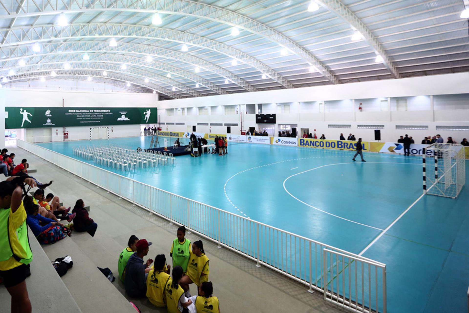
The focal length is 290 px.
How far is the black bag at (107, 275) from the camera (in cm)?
535.5
